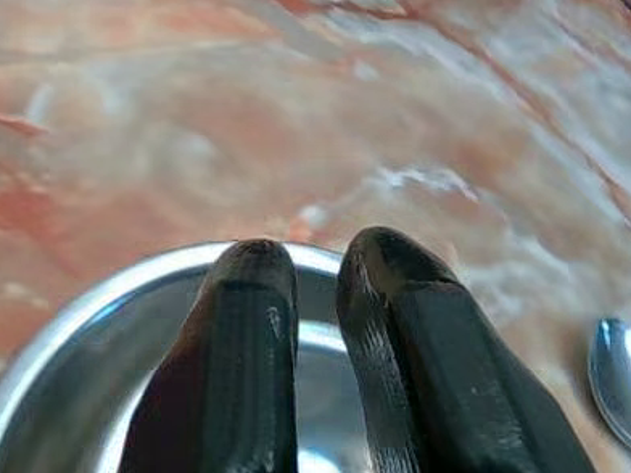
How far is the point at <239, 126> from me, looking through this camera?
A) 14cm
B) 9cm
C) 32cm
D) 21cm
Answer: C
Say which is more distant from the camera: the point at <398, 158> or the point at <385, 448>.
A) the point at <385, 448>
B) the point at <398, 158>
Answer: B
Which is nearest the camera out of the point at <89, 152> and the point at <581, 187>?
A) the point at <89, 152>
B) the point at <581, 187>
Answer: A
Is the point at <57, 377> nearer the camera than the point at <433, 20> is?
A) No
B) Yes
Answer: B
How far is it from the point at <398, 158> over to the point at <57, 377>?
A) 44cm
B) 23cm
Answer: B
